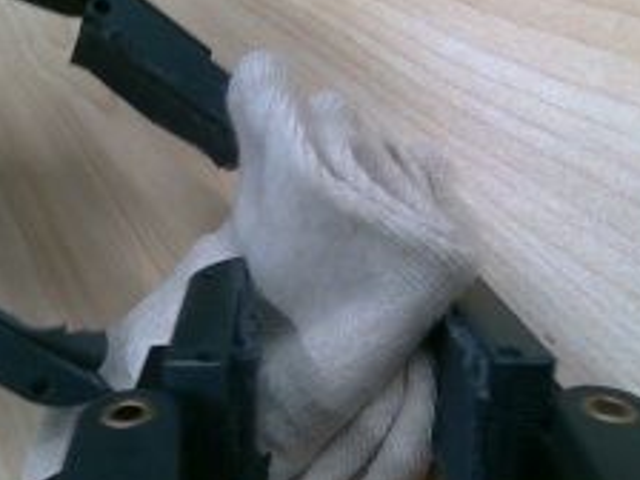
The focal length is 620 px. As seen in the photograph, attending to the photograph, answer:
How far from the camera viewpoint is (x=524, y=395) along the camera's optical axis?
6.8 centimetres

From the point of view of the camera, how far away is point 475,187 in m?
0.13

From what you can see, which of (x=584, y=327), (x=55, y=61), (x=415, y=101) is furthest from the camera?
(x=55, y=61)

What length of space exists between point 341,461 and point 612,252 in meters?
0.06

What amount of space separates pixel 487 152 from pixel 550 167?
13 millimetres

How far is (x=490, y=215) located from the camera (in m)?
0.12

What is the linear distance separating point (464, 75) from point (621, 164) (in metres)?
0.04

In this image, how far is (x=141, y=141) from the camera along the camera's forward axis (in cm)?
17.3

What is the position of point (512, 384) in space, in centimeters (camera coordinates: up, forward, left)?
(-1.6, 6.7, -2.1)

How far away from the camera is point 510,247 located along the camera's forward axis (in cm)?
11.9

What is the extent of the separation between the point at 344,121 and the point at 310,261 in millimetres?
21

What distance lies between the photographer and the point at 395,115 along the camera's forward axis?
0.15 meters

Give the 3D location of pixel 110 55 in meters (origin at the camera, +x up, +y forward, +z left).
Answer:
(0.034, 0.112, 0.038)

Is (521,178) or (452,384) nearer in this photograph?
(452,384)

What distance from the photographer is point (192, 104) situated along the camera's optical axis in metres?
0.11

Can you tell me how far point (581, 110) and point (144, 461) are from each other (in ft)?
0.36

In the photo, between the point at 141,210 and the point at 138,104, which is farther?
the point at 141,210

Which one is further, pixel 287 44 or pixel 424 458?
pixel 287 44

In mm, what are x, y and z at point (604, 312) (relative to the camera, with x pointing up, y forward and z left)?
(-12, 108, -48)

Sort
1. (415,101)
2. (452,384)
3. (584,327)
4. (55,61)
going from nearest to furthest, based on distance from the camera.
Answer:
1. (452,384)
2. (584,327)
3. (415,101)
4. (55,61)

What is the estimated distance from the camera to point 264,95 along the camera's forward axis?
85 millimetres

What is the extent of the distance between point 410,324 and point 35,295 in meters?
0.12

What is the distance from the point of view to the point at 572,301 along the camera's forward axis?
110mm
